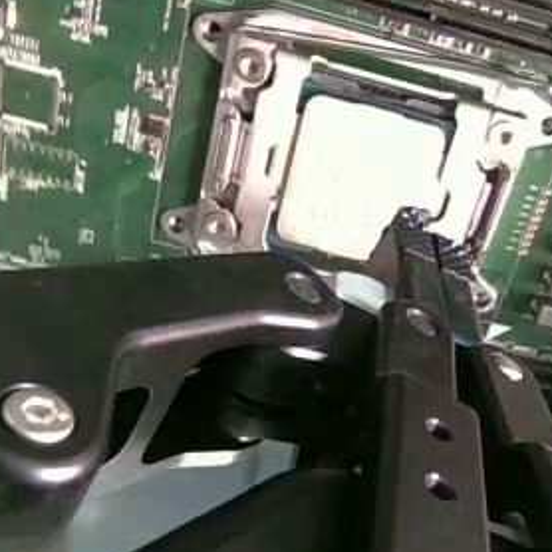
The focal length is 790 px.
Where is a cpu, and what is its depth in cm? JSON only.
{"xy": [364, 173], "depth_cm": 21.5}
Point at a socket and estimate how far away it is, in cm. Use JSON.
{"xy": [245, 128], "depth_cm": 21.1}
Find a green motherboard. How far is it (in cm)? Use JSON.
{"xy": [24, 70], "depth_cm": 20.9}
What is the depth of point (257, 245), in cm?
22.6
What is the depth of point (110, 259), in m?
0.235
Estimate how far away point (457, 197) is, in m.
0.219
